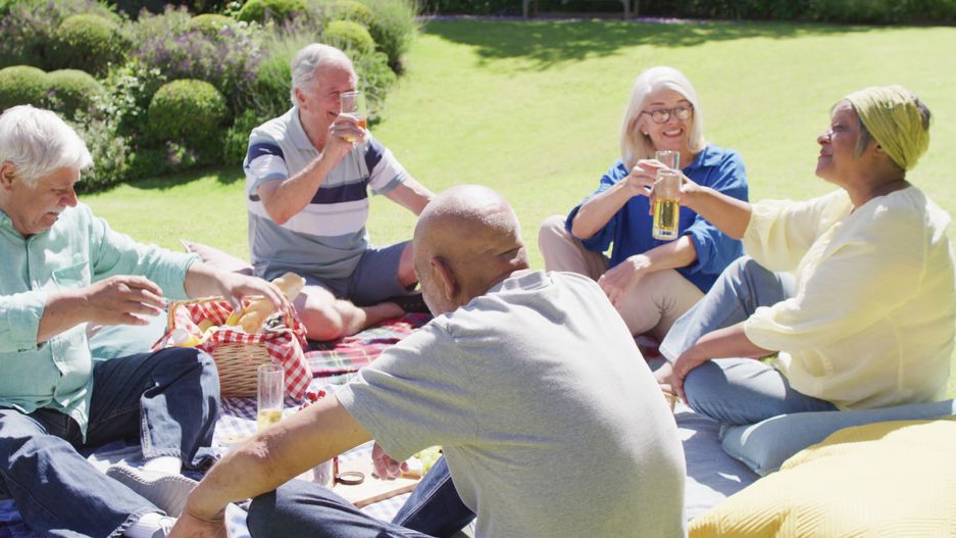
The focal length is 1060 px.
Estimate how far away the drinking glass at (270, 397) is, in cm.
416.0
